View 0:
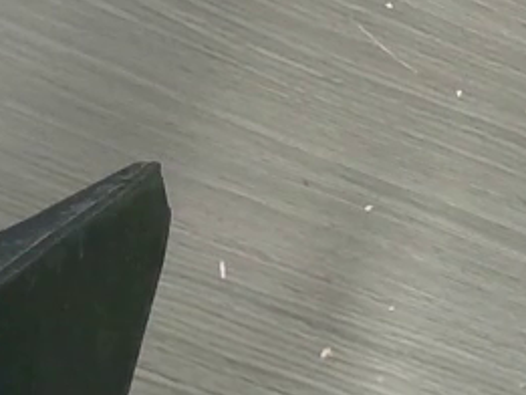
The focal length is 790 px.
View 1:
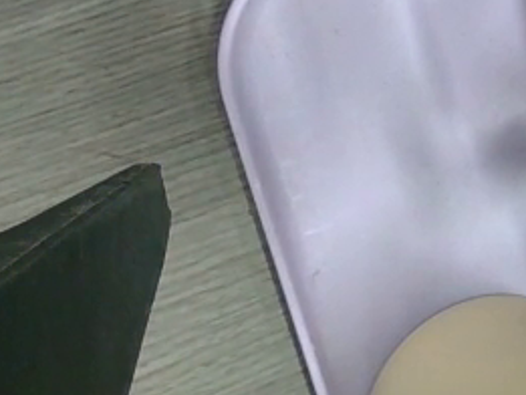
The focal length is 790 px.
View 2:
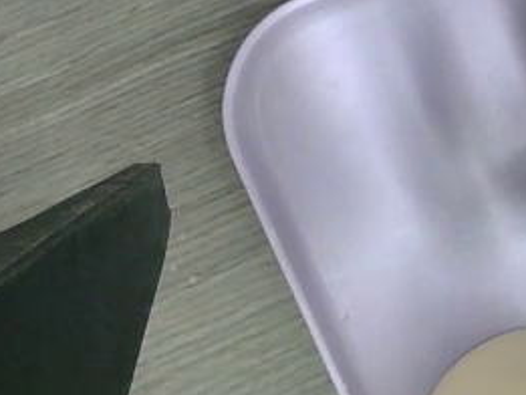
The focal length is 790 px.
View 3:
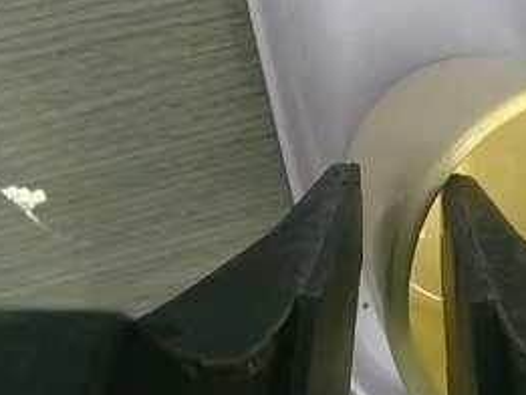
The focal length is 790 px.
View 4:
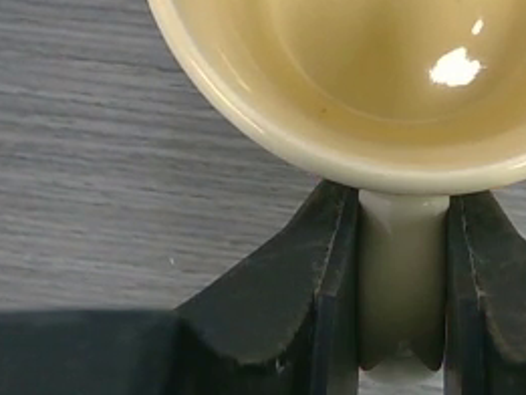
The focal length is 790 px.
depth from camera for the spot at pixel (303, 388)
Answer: Approximately 6.4 cm.
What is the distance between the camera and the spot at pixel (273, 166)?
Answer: Approximately 21.3 cm.
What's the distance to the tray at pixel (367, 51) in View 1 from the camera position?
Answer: Approximately 21.6 cm.
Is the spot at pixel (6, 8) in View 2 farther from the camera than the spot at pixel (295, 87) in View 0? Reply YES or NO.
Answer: NO.
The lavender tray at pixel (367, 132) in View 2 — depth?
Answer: Approximately 23.6 cm.
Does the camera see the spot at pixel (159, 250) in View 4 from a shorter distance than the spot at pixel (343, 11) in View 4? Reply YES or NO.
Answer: NO.
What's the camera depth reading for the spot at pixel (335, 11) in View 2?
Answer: Approximately 22.7 cm.
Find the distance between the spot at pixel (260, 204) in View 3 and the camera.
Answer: Approximately 23.5 cm.
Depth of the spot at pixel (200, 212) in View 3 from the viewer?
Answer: Approximately 23.5 cm.
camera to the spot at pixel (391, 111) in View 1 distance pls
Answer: Approximately 22.3 cm.
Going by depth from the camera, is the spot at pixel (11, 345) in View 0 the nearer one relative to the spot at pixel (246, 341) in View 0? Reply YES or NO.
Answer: YES.
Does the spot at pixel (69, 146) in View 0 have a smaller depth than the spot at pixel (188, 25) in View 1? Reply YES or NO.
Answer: NO.
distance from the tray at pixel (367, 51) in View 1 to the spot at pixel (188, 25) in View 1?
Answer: Approximately 4.9 cm.
